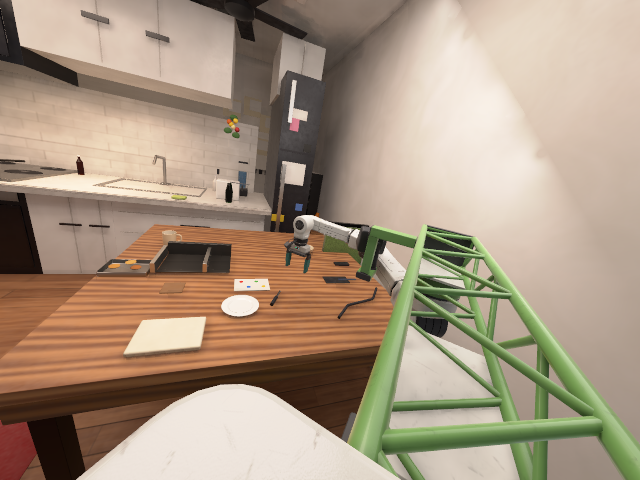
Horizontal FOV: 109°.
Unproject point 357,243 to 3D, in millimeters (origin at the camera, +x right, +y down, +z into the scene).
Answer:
(136, 13, 829)

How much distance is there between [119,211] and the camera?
7.592 ft

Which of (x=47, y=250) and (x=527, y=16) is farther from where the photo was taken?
(x=47, y=250)

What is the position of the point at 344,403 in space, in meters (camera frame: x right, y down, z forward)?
(0.169, 1.127, 1.572)

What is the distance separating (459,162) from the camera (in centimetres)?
130.8

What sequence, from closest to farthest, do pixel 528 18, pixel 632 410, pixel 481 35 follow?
pixel 632 410, pixel 528 18, pixel 481 35

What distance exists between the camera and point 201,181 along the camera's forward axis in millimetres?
3241

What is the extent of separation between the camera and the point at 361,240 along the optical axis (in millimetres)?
807

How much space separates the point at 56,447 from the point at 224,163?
121.22 inches

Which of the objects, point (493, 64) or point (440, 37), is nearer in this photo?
point (493, 64)

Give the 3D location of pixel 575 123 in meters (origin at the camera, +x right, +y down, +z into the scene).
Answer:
(0.966, -0.440, 0.862)

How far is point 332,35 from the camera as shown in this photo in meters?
2.489

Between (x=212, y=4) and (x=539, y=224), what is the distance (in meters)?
3.061

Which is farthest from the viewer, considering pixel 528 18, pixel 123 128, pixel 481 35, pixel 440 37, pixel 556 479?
pixel 123 128

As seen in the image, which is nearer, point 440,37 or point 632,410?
point 632,410

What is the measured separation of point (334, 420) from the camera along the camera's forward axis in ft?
4.776

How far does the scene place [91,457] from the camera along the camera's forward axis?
43.40 inches

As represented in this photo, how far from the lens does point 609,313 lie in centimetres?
76.0

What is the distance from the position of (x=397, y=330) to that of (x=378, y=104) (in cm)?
240.2

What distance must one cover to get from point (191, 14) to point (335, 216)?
2.389 m

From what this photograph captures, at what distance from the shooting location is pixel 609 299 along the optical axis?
0.762 m

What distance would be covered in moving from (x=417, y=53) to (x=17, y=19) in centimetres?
313.8

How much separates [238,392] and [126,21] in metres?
3.202
